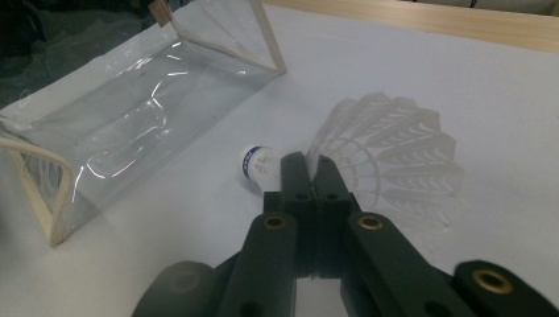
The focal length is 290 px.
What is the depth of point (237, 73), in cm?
31.2
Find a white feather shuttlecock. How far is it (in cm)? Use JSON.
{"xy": [385, 141], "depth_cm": 16.2}
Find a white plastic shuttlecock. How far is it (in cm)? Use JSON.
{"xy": [259, 161], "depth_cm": 18.8}
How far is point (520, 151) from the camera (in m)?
0.180
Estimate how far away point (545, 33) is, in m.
0.277
